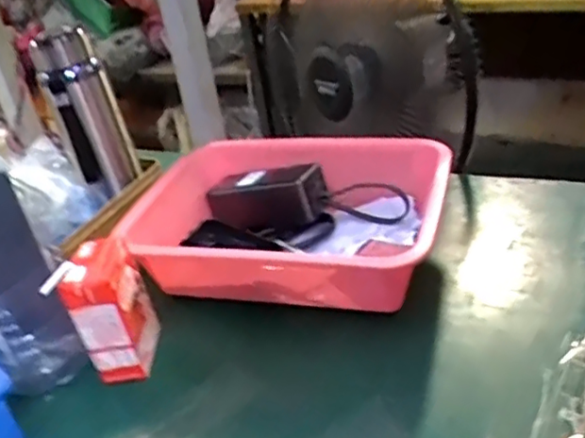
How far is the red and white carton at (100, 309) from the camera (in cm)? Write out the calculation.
Endpoints: (66, 260), (148, 376)
Physical size ~ 12.1 cm
Size in the image = sqrt((148 - 66)**2 + (376 - 260)**2) = 142 px
Focal length ~ 620 px
Distance from the camera = focal length * physical size / size in the image = 620 * 12.1 / 142 = 52.8 cm
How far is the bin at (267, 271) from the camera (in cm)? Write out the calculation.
Endpoints: (121, 219), (434, 243)
Physical size ~ 31.3 cm
Size in the image = sqrt((434 - 121)**2 + (243 - 219)**2) = 314 px
Distance from the camera = focal length * physical size / size in the image = 620 * 31.3 / 314 = 61.8 cm
